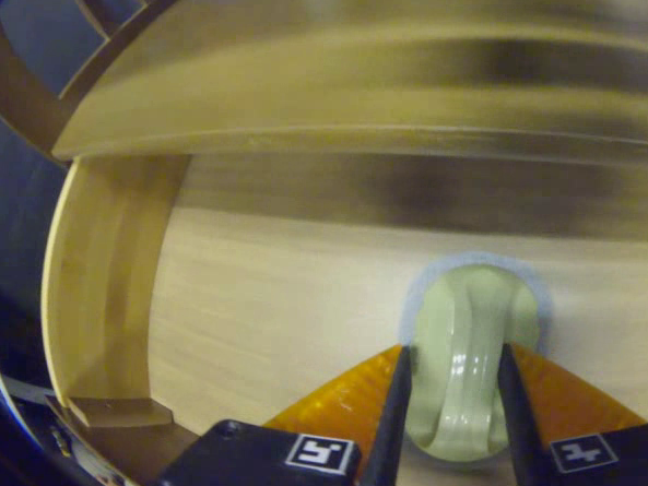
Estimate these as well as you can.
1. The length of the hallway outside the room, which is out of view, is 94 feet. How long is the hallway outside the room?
The hallway outside the room is 94 feet long.
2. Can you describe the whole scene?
A gripper with orange parts and black-and-white square markers reaches into a light wooden, open-topped compartment. Between its fingers is a glossy pale green object with a raised ridge along its middle. Dark areas are visible beyond the wood on the left side.
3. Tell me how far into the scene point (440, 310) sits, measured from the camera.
13.6 centimeters
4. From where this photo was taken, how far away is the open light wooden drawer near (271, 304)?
21.9 centimeters
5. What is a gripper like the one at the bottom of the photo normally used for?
Grasping and moving objects
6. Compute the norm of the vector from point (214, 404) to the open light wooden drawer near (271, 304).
10.0 centimeters
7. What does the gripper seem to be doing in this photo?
Picking up or placing an object
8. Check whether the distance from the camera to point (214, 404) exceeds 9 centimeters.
yep
